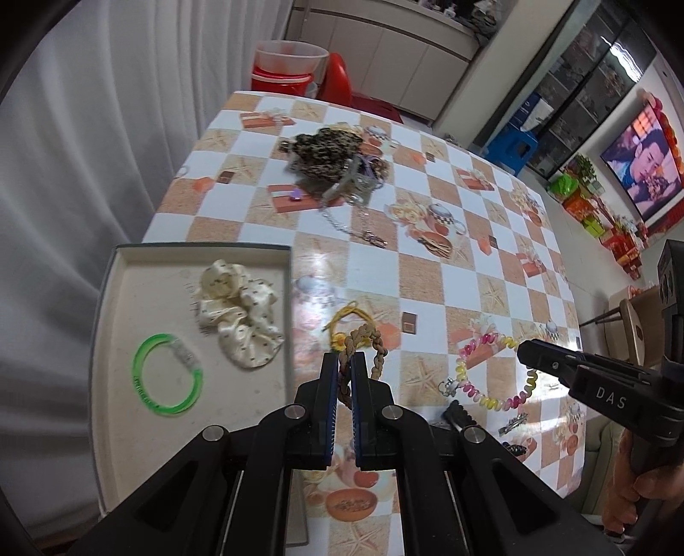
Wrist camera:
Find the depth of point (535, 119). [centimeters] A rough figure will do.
116 centimeters
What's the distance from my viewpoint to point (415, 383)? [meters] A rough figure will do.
0.28 meters
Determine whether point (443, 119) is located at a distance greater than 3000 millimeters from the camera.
nope
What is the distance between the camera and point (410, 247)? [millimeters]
349 millimeters
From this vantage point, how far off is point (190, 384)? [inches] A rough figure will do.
8 inches
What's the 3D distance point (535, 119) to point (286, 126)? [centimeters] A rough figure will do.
185 centimeters
